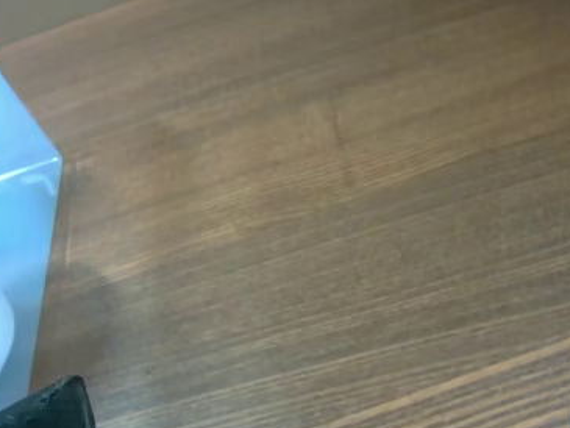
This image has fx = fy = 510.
Q: I need to know: is the point at (245,133) nearer the camera than the point at (205,292) is? (Y/N)
A: N
Q: Which object has the greater depth, the point at (506,300) or the point at (217,208)?
A: the point at (217,208)
Q: Give me the depth of the point at (216,189). [inches]
A: 13.1 inches
Q: Let me know the depth of the point at (67,41). [inches]
A: 21.5 inches
